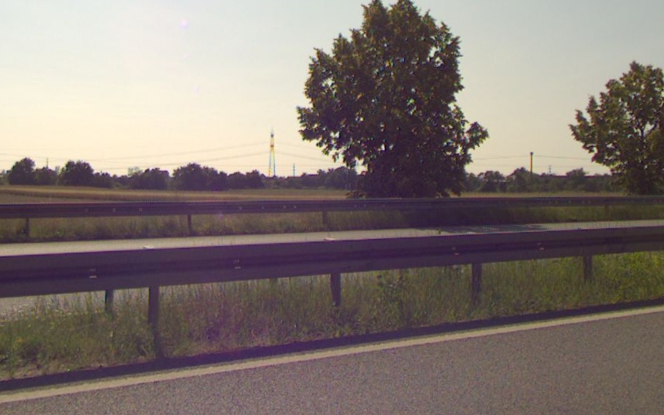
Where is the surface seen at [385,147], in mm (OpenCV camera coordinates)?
(1712, -1938, 27171)

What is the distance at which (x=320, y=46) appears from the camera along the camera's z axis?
2883 centimetres

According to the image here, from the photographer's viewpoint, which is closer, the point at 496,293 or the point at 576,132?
the point at 496,293

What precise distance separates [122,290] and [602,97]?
111ft

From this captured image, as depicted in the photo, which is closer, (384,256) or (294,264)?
(294,264)

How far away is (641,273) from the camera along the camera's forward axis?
408 inches

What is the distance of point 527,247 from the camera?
368 inches

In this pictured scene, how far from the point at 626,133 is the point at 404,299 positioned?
3059 cm

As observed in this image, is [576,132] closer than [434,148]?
No

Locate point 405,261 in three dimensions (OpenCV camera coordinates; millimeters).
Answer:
(701, 505, 8251)

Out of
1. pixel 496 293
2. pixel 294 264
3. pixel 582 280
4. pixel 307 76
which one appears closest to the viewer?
pixel 294 264

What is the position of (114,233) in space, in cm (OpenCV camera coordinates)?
(-474, 56, 1714)

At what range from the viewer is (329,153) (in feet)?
98.2

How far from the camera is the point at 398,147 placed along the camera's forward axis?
29.2 meters

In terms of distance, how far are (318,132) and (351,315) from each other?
72.6ft

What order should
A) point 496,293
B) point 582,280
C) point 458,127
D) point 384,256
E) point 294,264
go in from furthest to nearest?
point 458,127
point 582,280
point 496,293
point 384,256
point 294,264

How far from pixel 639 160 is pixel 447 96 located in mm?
14922

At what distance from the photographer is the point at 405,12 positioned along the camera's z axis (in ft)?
89.4

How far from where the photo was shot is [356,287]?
332 inches

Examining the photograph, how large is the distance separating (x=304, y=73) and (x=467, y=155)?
20.9 ft

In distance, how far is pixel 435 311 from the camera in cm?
839

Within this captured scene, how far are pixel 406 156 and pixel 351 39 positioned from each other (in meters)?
4.31

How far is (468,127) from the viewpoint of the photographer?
26073mm
